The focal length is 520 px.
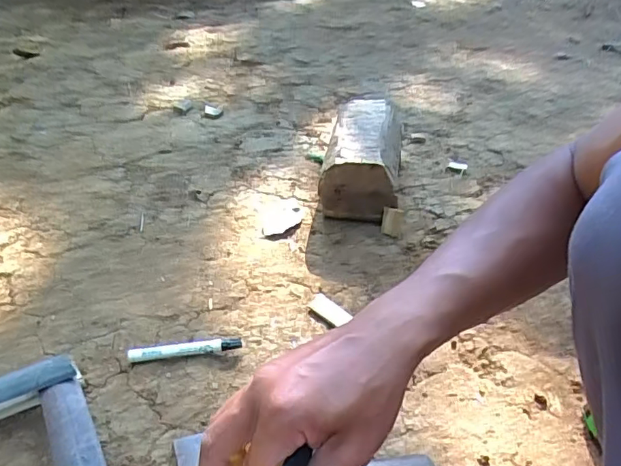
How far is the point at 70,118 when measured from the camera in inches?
49.18

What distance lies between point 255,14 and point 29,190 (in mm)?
1356

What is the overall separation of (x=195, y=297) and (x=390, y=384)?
501mm

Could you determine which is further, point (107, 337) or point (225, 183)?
point (225, 183)

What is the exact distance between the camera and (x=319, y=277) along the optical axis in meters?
0.812

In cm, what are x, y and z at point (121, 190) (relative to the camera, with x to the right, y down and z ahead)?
(-36.2, -8.2, 98.9)

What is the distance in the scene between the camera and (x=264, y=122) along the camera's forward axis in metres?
1.244

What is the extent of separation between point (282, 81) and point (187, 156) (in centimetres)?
48.4

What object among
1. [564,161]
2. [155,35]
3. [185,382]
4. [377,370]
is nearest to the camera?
[377,370]

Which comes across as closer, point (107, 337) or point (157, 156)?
point (107, 337)

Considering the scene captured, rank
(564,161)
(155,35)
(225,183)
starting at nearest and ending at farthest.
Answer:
(564,161) < (225,183) < (155,35)

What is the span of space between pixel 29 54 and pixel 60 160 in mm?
740

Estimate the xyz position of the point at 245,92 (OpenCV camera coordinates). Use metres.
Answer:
(-0.177, -0.381, 1.410)

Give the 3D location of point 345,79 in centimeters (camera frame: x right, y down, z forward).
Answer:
(9.9, -43.6, 148.9)

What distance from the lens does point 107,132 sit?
119.1cm

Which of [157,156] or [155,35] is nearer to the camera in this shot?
[157,156]

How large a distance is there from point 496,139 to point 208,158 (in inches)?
26.12

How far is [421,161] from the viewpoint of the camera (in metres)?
1.118

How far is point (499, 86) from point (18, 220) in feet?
4.140

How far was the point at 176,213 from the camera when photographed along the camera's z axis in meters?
0.929

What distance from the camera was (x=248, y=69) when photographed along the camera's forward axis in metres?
1.532

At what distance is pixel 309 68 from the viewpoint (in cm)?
153.0

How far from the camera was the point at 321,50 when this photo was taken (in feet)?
5.488
